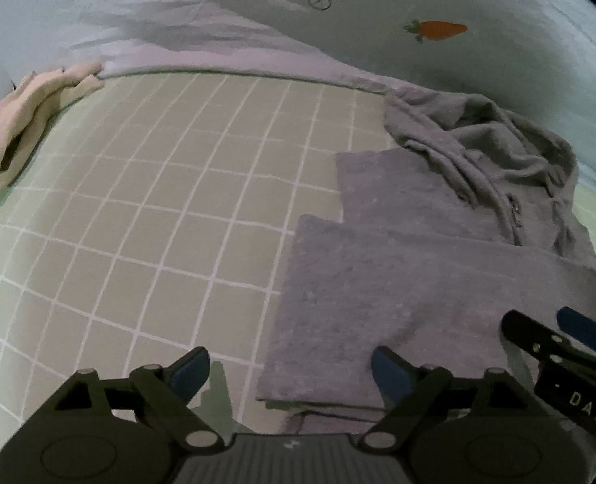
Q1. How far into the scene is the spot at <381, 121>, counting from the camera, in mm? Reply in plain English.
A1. Estimated at 303 mm.

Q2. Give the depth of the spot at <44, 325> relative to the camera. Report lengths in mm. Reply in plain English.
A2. 154 mm or so.

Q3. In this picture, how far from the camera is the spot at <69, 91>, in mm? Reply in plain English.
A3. It's 275 mm away.

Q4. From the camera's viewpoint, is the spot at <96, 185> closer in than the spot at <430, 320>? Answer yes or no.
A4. No.

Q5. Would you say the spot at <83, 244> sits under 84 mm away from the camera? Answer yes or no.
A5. No.

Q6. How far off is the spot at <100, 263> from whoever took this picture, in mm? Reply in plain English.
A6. I'd estimate 185 mm.

